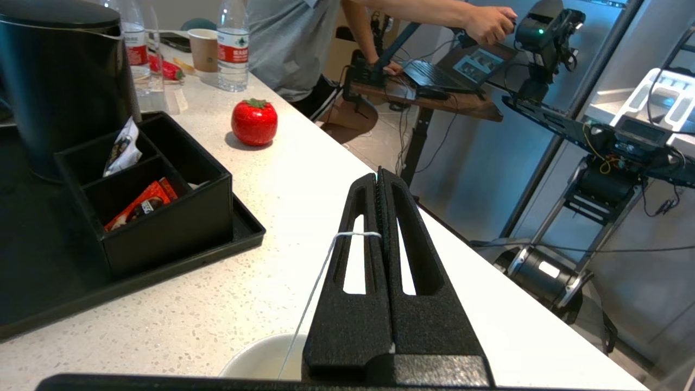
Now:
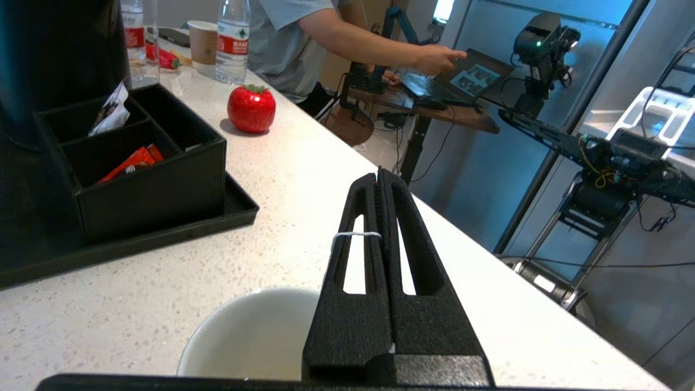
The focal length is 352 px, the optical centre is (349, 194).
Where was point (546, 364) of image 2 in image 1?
[533, 372]
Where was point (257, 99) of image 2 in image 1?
[259, 114]
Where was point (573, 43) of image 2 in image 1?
[578, 25]
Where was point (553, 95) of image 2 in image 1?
[558, 79]
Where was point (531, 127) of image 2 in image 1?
[535, 114]
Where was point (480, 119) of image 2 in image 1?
[483, 107]
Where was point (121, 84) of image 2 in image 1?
[131, 120]
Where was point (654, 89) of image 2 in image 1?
[661, 70]
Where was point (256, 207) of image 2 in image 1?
[263, 230]
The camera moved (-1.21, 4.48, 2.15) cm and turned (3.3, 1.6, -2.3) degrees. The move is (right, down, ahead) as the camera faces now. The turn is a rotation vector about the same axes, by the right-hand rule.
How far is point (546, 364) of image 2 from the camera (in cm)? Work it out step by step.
In image 1: (533, 372)
Lens distortion: small
With the camera's turn undone = (533, 372) rotated by (-3.3, -1.6, 2.3) degrees = (519, 403)
Parallax in y = 403 - 364 = 39 px
Pixels from centre = 403 - 194 = 209 px
Depth = (focal length · move down - pixels from centre · move ahead) / parallax = (352 · 4.48 - 209 · 2.15) / 39 = (1576.96 - 449.35) / 39 = 1127.61 / 39 = 28.9 cm
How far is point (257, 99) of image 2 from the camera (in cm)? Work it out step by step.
In image 1: (259, 114)
Lens distortion: small
With the camera's turn undone = (259, 114) rotated by (-3.3, -1.6, 2.3) degrees = (252, 131)
Parallax in y = 131 - 99 = 32 px
Pixels from centre = 131 - 194 = -63 px
Depth = (focal length · move down - pixels from centre · move ahead) / parallax = (352 · 4.48 - (-63) · 2.15) / 32 = (1576.96 - (-135.45)) / 32 = 1712.41 / 32 = 53.5 cm
